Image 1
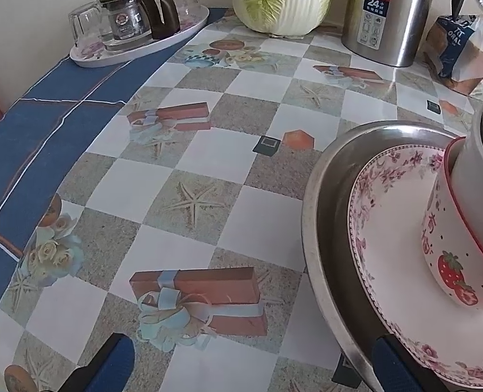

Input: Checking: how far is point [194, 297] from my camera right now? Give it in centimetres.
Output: 19.3
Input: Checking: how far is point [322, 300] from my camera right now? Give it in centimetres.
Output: 12.7
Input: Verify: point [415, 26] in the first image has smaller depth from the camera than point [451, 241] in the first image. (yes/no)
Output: no
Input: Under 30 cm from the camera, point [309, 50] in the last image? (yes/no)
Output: no
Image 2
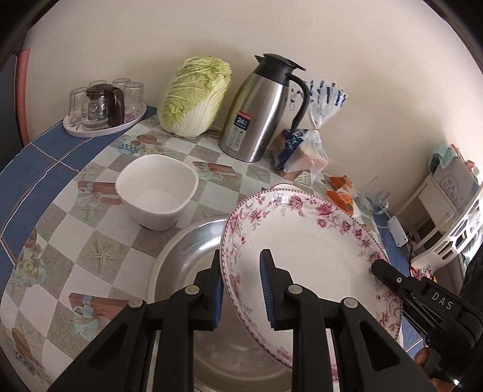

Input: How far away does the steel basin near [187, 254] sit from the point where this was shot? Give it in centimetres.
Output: 20.7
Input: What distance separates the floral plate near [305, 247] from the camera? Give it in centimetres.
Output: 17.6
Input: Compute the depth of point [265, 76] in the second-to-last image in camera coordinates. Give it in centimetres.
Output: 35.4
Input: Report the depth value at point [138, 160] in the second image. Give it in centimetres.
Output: 24.4
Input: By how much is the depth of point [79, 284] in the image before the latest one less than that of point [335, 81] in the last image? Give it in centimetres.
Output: 19.3
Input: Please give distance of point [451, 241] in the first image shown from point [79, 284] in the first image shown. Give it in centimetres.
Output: 25.6
